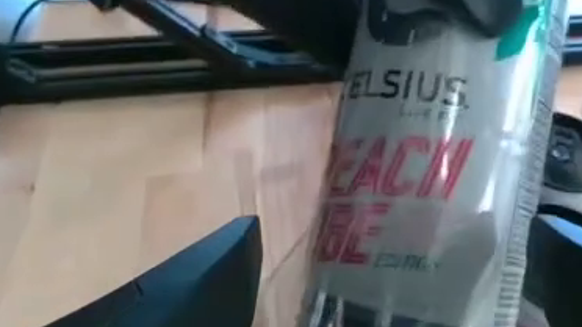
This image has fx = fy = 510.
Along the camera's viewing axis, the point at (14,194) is 44.1 centimetres out.
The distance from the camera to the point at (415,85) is 12.2 centimetres.
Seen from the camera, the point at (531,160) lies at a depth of 12.5 centimetres.
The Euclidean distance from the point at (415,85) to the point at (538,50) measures 3.5 centimetres.
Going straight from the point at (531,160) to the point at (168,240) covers 32.5 centimetres.
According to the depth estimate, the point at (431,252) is 11.9 centimetres from the camera.
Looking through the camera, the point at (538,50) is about 12.4 centimetres away.
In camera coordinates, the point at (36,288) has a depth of 38.2 centimetres.
